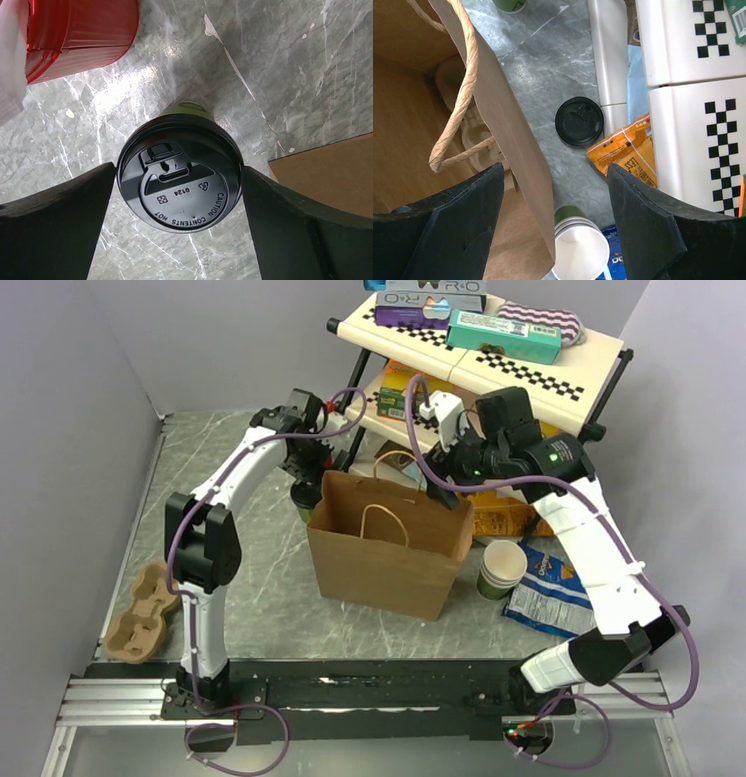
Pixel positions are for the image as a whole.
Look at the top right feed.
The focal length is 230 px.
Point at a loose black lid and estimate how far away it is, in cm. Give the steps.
Position in the image: (579, 121)
Edges: (555, 119), (604, 124)
Size in the image = √((604 - 555)² + (124 - 119)²) = 49 px
Physical size ≈ 9.4 cm
Distance from the camera = focal length × physical size / size in the image = 230 × 9.4 / 49 = 44.1 cm
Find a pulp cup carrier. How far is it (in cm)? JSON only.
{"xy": [472, 134], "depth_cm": 41.0}
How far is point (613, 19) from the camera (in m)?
0.43
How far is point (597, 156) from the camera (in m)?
0.41
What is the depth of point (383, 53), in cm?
28.4
